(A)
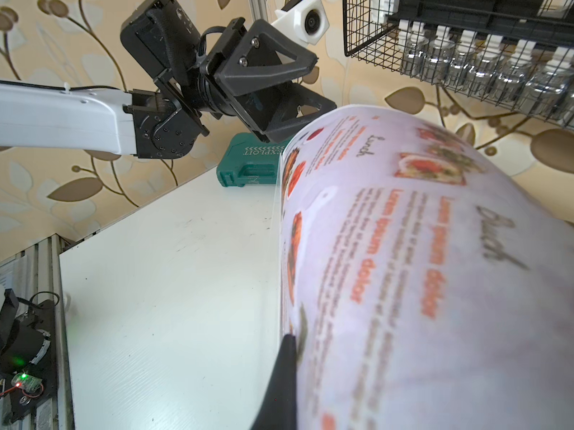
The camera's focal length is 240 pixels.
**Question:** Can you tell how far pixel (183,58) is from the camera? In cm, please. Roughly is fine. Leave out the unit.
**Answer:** 24

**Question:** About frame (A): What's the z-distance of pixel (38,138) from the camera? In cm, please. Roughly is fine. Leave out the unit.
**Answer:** 26

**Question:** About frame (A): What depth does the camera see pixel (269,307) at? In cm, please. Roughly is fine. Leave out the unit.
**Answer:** 46

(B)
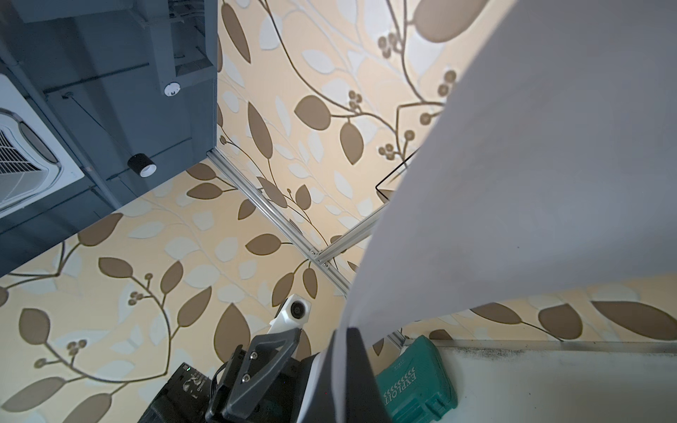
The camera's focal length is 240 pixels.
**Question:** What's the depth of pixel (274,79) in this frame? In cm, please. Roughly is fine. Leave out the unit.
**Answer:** 53

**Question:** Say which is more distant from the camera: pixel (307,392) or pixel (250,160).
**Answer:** pixel (250,160)

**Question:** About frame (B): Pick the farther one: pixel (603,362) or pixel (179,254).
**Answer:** pixel (179,254)

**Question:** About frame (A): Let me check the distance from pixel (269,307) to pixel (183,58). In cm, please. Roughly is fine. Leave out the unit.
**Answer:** 38

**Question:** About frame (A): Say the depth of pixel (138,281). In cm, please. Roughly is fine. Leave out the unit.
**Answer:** 54

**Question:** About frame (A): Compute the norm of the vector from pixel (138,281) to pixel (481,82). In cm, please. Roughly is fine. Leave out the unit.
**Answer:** 65

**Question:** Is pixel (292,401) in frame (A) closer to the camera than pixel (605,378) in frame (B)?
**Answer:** Yes

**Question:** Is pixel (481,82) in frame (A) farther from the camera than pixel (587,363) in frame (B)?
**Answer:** No

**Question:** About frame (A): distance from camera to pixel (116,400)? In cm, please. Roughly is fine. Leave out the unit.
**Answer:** 41

